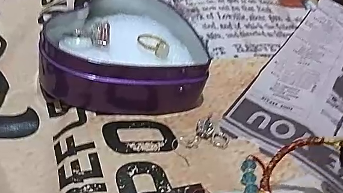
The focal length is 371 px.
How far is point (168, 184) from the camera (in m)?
0.181
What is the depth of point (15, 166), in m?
0.186
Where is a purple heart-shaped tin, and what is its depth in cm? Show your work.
Location: (122, 91)
Edges: (39, 50), (207, 50)
Apparent span = 207 − 39 = 168 px
Actual span ≈ 10.0 cm
Depth = focal length × actual span / apparent span = 371 × 10.0 / 168 = 22.1 cm
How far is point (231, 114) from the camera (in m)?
0.233
